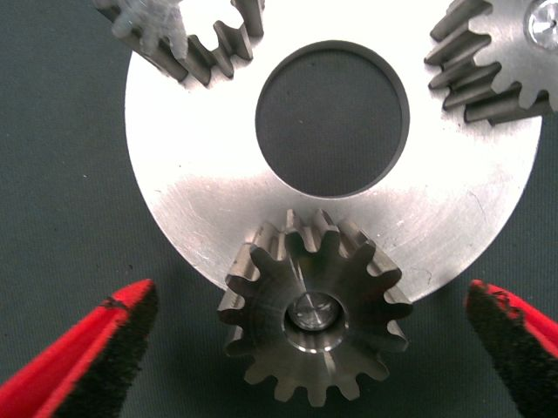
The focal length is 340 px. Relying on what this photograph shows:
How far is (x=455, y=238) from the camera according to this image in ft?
0.372

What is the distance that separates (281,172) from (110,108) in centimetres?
6.4

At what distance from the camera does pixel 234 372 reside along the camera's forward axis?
0.130 meters

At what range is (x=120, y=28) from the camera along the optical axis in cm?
7.9

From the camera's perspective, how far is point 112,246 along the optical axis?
12.3cm

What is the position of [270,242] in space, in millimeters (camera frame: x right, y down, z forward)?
(-4, 10, 92)

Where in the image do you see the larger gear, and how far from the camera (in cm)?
(312, 315), 9.1 cm

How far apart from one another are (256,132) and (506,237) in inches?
3.87

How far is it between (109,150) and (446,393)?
158 mm

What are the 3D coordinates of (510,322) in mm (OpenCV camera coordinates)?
(54, 28, 79)

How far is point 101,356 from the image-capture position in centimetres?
6.9

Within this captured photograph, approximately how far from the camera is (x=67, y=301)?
0.127 meters

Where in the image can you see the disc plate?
[209, 209]

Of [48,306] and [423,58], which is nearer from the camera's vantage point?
[423,58]

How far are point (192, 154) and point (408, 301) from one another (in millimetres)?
79

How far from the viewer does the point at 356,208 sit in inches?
4.45

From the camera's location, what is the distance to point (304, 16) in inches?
4.05
